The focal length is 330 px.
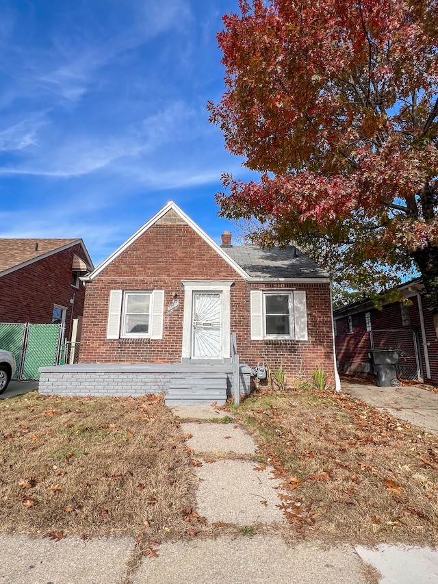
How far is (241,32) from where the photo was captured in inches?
311

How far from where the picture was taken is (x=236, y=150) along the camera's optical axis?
31.7 feet

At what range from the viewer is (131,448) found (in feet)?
15.1

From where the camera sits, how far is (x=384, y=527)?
2.87 meters

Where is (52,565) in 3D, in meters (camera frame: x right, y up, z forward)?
(-1.24, -2.03, 2.42)

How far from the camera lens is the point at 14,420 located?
6.14 metres

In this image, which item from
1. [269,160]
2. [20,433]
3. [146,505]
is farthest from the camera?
[269,160]

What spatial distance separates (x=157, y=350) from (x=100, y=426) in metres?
4.45

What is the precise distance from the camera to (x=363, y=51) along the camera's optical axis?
7.36 m

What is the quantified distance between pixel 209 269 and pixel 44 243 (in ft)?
38.9

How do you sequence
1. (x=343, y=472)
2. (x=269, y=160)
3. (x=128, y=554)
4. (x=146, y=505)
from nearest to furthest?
1. (x=128, y=554)
2. (x=146, y=505)
3. (x=343, y=472)
4. (x=269, y=160)

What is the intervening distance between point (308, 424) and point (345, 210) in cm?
449

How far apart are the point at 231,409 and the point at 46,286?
1281 centimetres

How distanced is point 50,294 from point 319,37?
15.3 m

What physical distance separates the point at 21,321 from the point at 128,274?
7038mm

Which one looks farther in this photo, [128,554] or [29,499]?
[29,499]

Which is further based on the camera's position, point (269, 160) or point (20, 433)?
point (269, 160)

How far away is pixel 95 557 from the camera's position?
8.21 ft

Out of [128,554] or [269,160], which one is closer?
[128,554]

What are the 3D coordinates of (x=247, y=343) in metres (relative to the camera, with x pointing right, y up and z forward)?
(0.88, -1.58, 10.09)

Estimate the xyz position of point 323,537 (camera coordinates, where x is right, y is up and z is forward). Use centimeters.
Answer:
(87, -206, 274)

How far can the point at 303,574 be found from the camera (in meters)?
2.35

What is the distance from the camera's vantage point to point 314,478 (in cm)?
379
